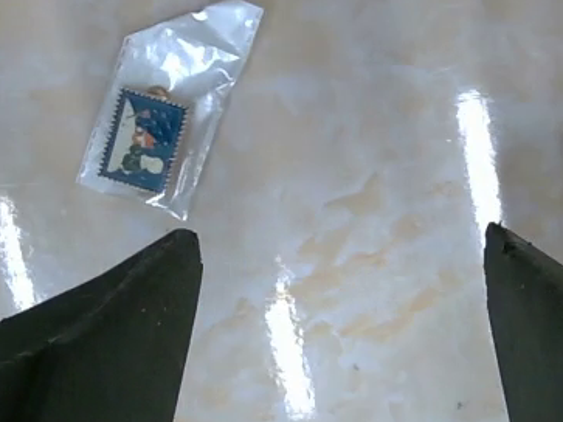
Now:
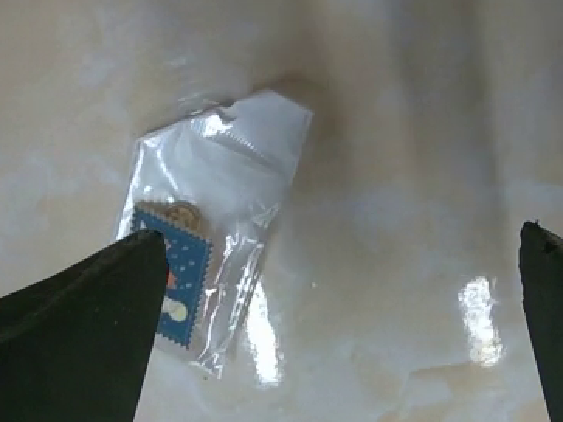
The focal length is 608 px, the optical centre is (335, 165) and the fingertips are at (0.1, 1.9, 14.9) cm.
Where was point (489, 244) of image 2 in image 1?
[371, 106]
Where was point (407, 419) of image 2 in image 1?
[321, 242]
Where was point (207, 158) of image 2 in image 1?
[180, 49]
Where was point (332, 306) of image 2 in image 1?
[269, 156]
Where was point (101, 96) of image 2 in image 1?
[95, 8]
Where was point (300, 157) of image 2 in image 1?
[252, 43]
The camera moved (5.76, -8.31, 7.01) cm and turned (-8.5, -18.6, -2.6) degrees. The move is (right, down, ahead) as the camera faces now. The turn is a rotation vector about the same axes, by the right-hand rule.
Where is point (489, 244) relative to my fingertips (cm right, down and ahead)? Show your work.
Match in image 1: (371, 106)
Lens distortion: small
With the camera's turn undone = (371, 106) rotated by (8.5, 18.6, 2.6) degrees = (590, 10)
Disparity in y = 10 - 244 = -234 px
Pixels from centre = 10 - 165 = -155 px
Depth = (focal length * move down - pixels from centre * move ahead) / disparity = (608 * (-8.31) - (-155) * 7.01) / (-234) = (-5052.48 - (-1086.55)) / (-234) = -3965.93 / (-234) = 16.9 cm
Right of the camera = (x - centre x) * depth / focal length = (489 - 335) * 16.9 / 608 = 4.3 cm
Down from the camera = (y - centre y) * depth / focal length = (244 - 165) * 16.9 / 608 = 2.2 cm
Offset = (right, down, depth) - fingertips = (4.3, 2.2, 16.9) - (0.1, 1.9, 14.9) = (4.2, 0.3, 2.0) cm
Between the fingers? maybe
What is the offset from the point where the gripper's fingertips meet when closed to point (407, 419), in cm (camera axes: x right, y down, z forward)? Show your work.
Match in image 1: (321, 242)
Lens distortion: small
With the camera's turn undone = (321, 242) rotated by (8.5, 18.6, 2.6) degrees = (522, 156)
Disparity in y = 156 - 419 = -263 px
Pixels from centre = 156 - 165 = -9 px
Depth = (focal length * move down - pixels from centre * move ahead) / disparity = (608 * (-8.31) - (-9) * 7.01) / (-263) = (-5052.48 - (-63.09)) / (-263) = -4989.39 / (-263) = 19.0 cm
Right of the camera = (x - centre x) * depth / focal length = (407 - 335) * 19.0 / 608 = 2.2 cm
Down from the camera = (y - centre y) * depth / focal length = (419 - 165) * 19.0 / 608 = 7.9 cm
Offset = (right, down, depth) - fingertips = (2.2, 7.9, 19.0) - (0.1, 1.9, 14.9) = (2.1, 6.0, 4.1) cm
Between the fingers? no
